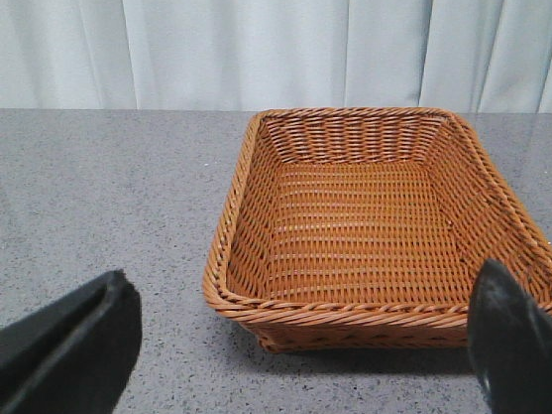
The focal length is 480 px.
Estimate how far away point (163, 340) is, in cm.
36.0
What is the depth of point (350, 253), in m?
0.433
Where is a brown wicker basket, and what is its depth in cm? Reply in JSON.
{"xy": [382, 221], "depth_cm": 47.5}
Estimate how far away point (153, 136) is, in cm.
66.5
